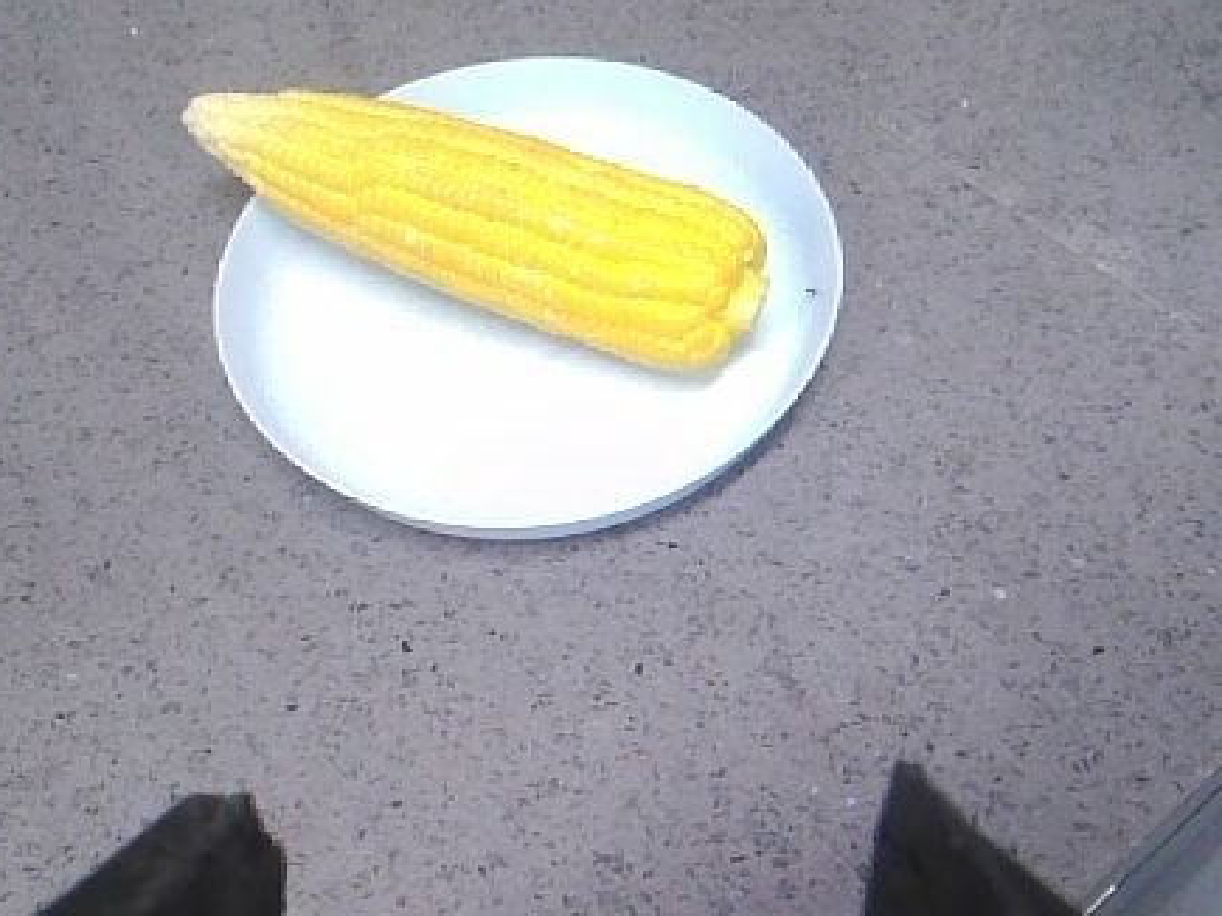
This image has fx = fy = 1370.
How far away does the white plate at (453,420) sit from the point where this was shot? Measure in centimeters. The camera is 39.5 cm from the white plate at (453,420).
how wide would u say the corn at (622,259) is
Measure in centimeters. Best guess: 4.7 cm.
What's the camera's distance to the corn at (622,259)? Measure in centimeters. Maybe 36.8 cm.
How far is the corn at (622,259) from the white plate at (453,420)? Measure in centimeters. Around 6.7 cm, point to point.
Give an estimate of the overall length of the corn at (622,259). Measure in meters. Roughly 0.183 m at its longest.
